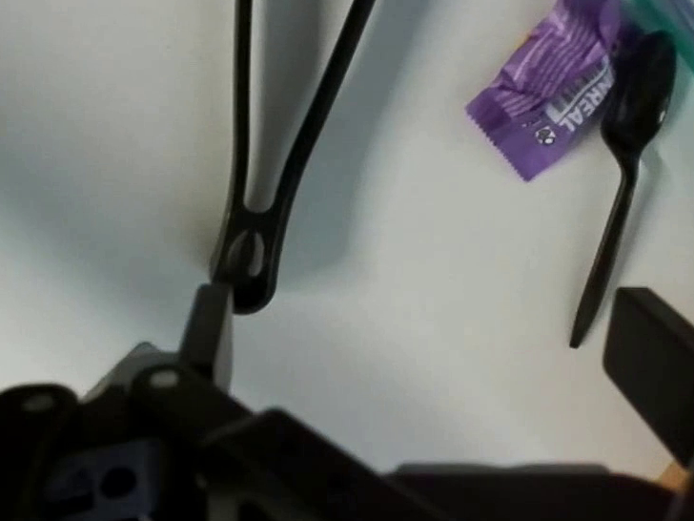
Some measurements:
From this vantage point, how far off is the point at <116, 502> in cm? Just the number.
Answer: 11.4
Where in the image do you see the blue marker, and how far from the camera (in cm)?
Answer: No blue marker visible.
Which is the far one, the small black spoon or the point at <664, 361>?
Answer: small black spoon
